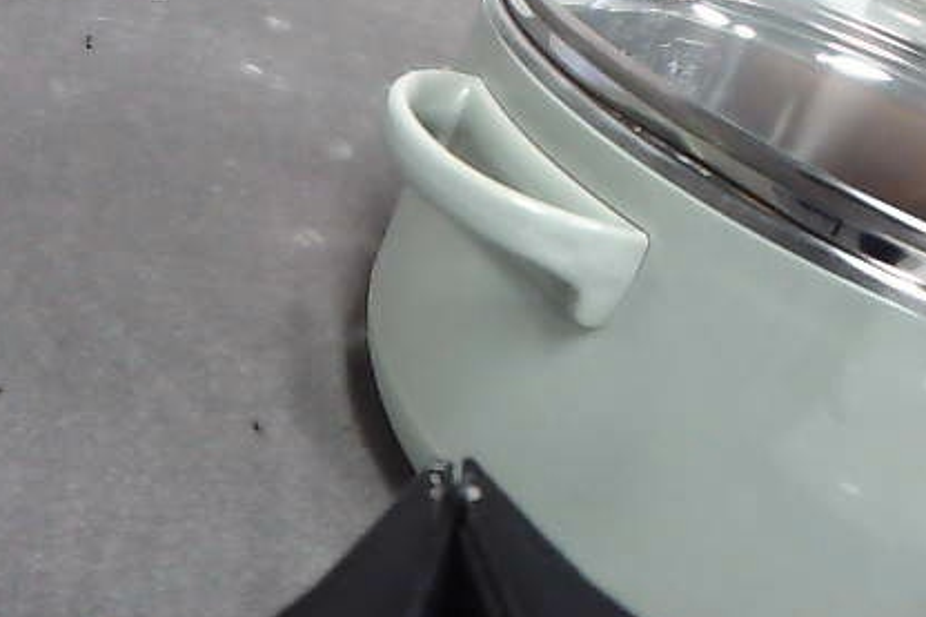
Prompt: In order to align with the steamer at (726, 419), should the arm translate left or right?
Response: Horizontally, the steamer at (726, 419) is offset from the gripper to the right.

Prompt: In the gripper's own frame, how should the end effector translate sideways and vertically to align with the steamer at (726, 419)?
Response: Aligning the claw with the steamer at (726, 419) in the end effector's frame takes 5.5 centimeters to the right and 2.5 centimeters down.

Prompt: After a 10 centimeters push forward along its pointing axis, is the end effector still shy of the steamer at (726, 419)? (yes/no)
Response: No

